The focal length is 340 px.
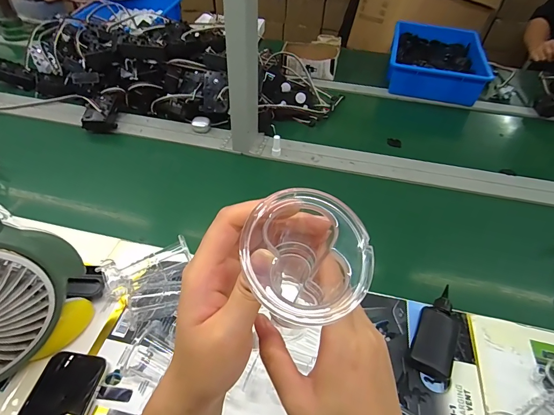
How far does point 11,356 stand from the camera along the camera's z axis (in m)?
0.42

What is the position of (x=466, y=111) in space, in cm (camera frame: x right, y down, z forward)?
(59.0, -29.9, 107.2)

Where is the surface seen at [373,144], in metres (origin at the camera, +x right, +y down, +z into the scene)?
(0.341, -0.222, 1.210)

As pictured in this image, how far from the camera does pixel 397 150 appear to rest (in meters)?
1.23

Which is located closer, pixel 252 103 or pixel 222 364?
pixel 222 364

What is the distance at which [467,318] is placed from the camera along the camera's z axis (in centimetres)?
52.0

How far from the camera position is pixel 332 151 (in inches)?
32.34

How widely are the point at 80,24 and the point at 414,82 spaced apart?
3.299 ft

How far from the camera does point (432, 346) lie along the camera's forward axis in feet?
1.61

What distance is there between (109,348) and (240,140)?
0.48 metres

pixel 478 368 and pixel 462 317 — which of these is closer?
pixel 478 368

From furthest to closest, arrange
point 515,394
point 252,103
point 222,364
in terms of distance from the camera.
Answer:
point 252,103, point 515,394, point 222,364

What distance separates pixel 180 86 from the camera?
88.7 cm

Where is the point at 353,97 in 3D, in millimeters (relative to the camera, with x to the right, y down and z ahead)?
(237, -341, 1067)

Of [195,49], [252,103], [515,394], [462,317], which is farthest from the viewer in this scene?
[195,49]

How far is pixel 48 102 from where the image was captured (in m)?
0.90

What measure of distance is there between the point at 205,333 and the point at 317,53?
3.712 ft

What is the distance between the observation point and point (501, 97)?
1049 mm

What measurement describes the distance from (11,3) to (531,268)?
1680mm

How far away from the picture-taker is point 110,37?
916mm

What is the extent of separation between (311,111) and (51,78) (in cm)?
69.3

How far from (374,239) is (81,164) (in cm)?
77.9

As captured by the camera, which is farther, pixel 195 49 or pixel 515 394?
pixel 195 49
